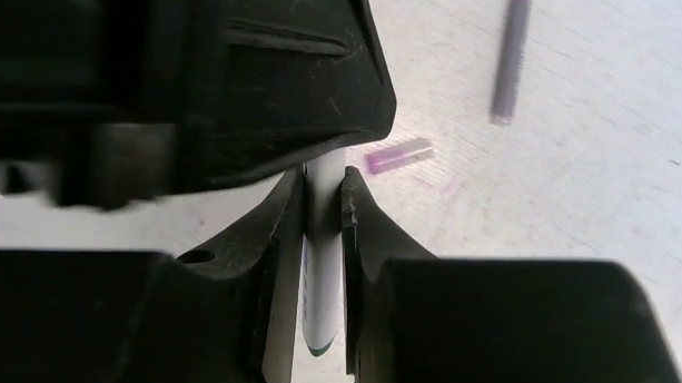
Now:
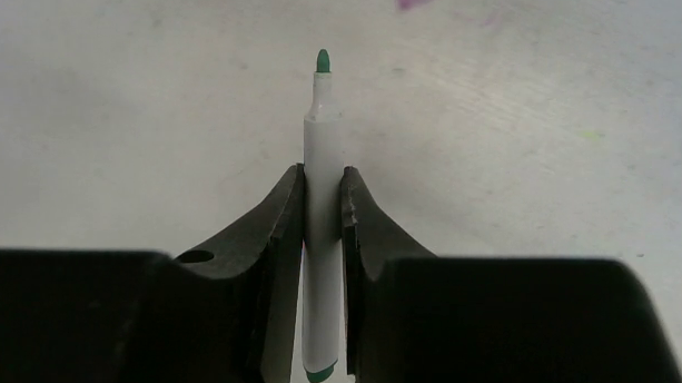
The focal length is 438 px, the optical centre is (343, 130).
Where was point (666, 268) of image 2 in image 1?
out of view
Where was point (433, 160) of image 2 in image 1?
hidden
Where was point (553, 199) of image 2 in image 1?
hidden
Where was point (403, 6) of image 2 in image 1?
[373, 170]
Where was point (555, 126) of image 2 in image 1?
hidden
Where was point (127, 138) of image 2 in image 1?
hidden
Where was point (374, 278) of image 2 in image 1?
on the gripper
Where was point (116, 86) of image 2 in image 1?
[39, 240]
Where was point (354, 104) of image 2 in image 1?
hidden
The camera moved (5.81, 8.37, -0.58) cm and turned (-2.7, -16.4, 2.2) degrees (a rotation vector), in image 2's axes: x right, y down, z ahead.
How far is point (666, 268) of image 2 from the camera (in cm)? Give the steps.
Match in image 1: out of view, so can't triangulate
Estimated depth ≈ 24.3 cm
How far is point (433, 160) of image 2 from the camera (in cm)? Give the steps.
Match in image 1: hidden, so can't triangulate
Estimated depth ≈ 25.9 cm
